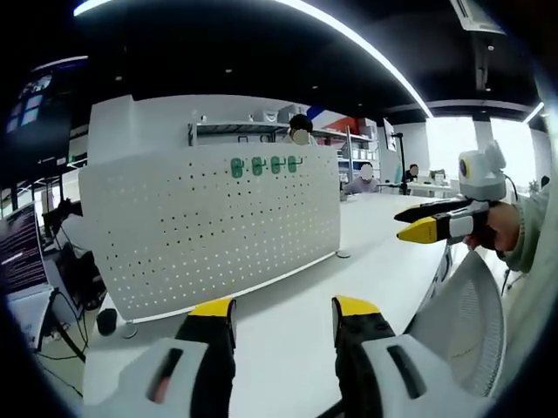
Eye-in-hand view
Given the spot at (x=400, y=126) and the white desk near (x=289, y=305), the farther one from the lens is the spot at (x=400, y=126).
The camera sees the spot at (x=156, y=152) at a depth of 29.0 centimetres.
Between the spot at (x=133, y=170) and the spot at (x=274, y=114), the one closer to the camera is the spot at (x=133, y=170).
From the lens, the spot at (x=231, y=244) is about 41.0 centimetres away.
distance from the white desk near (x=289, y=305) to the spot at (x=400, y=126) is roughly 624.2 centimetres
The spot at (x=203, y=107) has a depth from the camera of 243.5 centimetres.
